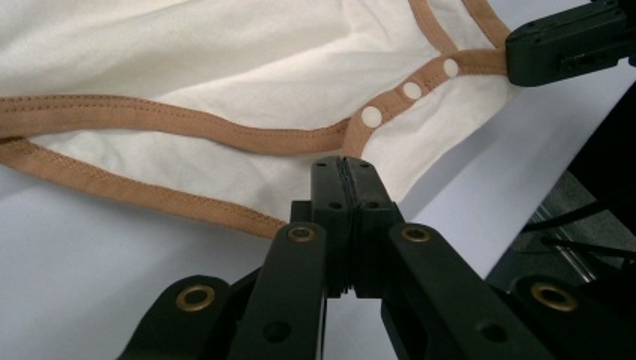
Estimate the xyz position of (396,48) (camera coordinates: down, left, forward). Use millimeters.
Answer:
(-77, -47, 191)

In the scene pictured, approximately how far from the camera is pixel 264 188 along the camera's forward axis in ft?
0.393

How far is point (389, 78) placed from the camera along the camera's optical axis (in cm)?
16.7

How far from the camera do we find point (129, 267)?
10.9 cm

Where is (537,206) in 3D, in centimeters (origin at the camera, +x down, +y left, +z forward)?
(1.5, -12.6, 18.4)

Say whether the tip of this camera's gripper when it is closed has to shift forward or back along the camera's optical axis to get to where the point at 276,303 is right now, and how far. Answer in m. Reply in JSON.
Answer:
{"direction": "back", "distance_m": 0.059}

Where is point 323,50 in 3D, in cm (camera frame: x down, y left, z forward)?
(-7.0, -0.4, 17.5)

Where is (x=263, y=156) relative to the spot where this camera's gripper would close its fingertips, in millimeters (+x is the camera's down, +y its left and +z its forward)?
(-16, 32, 15)

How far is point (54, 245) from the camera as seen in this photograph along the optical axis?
0.104 metres

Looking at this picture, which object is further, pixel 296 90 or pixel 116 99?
pixel 296 90

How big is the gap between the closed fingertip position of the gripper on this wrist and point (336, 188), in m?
0.025

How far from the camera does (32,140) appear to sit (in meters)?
0.098

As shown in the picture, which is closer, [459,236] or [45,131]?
[45,131]

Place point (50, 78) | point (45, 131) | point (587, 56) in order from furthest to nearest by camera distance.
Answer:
point (587, 56) > point (50, 78) > point (45, 131)

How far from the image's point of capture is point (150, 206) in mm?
108

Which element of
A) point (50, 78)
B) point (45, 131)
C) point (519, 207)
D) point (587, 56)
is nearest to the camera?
point (45, 131)

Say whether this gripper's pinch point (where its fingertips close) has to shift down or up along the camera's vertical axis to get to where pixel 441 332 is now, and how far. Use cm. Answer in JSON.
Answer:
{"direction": "down", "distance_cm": 1.7}

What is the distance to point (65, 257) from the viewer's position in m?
0.104

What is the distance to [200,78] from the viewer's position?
0.459 ft

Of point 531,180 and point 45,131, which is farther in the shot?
point 531,180

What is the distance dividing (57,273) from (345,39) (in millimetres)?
168

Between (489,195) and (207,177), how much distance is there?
145 millimetres

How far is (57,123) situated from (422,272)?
0.113 metres

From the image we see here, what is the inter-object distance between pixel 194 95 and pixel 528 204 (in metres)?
0.182

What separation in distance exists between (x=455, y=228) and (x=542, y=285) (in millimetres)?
101

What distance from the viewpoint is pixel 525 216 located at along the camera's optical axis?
0.579 feet

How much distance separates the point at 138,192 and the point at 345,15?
0.487 ft
